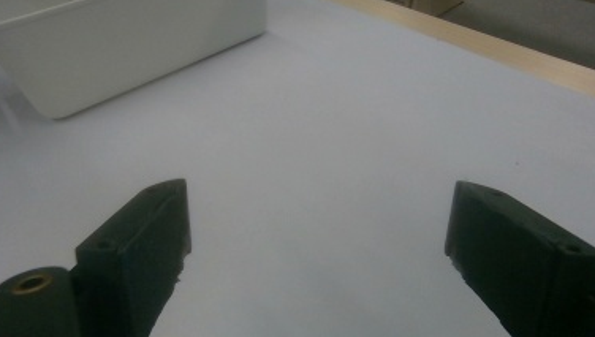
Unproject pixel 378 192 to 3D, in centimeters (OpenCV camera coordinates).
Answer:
(6.0, 1.7, 25.4)

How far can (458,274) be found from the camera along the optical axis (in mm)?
210

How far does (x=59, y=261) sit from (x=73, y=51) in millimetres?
181

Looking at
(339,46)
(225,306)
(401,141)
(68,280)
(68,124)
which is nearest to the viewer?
(68,280)

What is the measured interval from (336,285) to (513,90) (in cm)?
26.7

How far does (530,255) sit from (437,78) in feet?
1.039

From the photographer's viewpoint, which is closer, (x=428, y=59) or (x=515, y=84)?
(x=515, y=84)

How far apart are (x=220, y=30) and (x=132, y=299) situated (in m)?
0.359

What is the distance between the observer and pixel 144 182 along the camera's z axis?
264 millimetres

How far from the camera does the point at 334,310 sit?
19.6 centimetres

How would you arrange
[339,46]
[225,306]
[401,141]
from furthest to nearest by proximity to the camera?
1. [339,46]
2. [401,141]
3. [225,306]

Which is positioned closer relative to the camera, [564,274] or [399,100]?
[564,274]

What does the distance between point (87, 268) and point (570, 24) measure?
2.463 metres

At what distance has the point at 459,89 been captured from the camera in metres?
0.339

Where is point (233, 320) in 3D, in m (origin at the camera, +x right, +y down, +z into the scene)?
(-0.036, 0.086, 0.193)

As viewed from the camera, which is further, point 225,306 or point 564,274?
point 225,306

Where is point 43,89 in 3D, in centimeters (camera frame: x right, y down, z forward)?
(-22.2, -6.9, 29.2)

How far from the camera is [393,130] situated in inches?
11.82

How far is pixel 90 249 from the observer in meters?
0.062

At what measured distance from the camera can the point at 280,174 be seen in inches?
10.52

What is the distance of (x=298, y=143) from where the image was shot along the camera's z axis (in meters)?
0.290

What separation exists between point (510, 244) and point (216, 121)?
10.70 inches

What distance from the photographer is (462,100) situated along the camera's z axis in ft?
1.073
